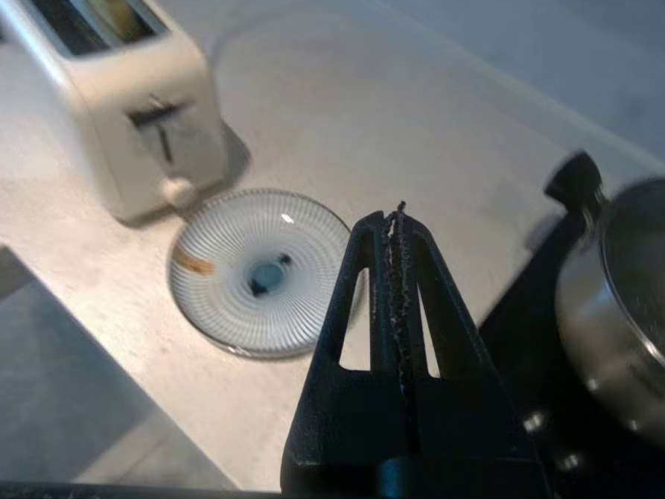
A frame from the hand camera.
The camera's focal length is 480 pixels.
Is it more than 19 centimeters from the camera to the striped plate at x=261, y=269?

Yes

Depth-wise, the point at x=366, y=167 or the point at x=475, y=301: which comes first? Tell me briefly.

The point at x=475, y=301 is the nearer one.

Does the point at x=522, y=166 or the point at x=182, y=347 sit farther from the camera? Tell me briefly.

The point at x=522, y=166 is deeper.

Of the point at x=71, y=209 and the point at x=453, y=159, which is a longer way from the camera? Tell me briefly.

The point at x=453, y=159 lies farther out.

I want to know how far the point at x=555, y=68 is from the camera. Round it. Tell me briefly.

Close to 58 centimeters.

